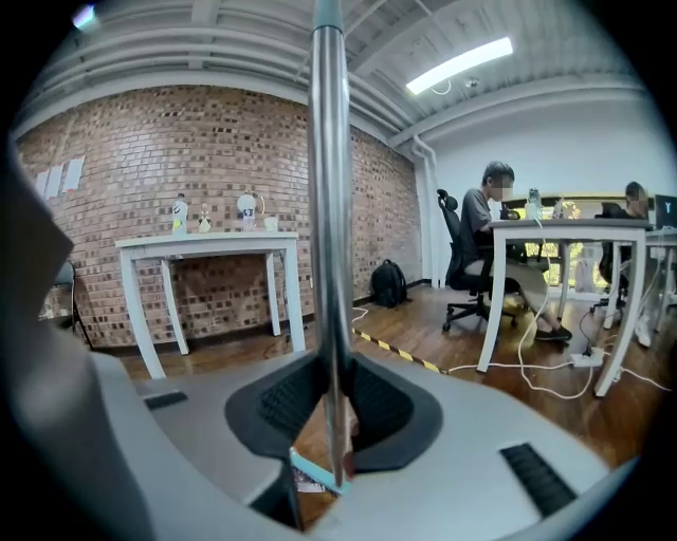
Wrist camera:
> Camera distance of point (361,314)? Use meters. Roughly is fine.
1.61m.
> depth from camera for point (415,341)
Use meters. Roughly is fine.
1.01m.
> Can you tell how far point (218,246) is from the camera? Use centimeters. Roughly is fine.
58cm.
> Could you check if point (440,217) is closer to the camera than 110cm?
No.
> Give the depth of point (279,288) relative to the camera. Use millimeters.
1313mm.
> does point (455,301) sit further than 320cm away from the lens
No.
